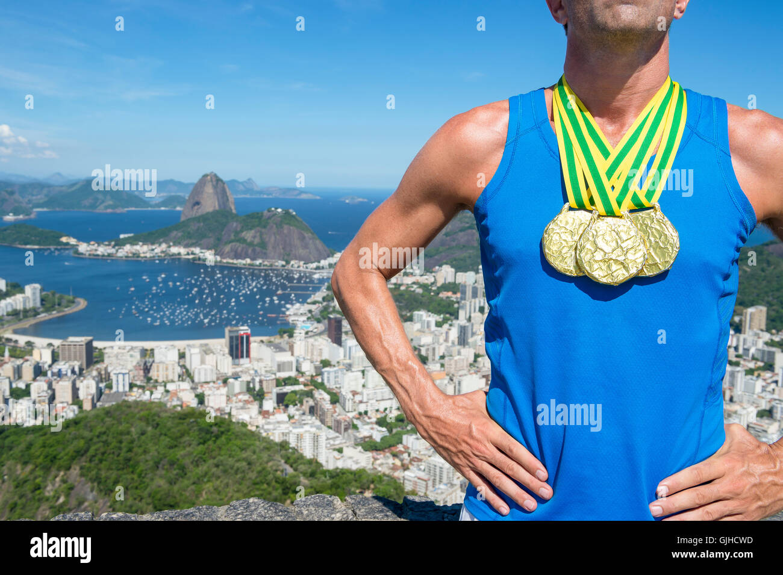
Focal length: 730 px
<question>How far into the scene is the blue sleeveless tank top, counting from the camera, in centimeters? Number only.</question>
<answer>92.1</answer>
